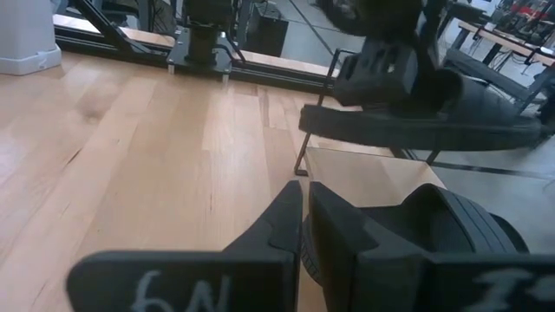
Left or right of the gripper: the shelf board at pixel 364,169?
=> right
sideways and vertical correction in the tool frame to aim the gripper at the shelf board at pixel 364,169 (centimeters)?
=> 10.5 cm right, then 9.4 cm down
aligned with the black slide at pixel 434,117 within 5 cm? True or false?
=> false
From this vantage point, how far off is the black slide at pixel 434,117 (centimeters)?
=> 25.7 cm
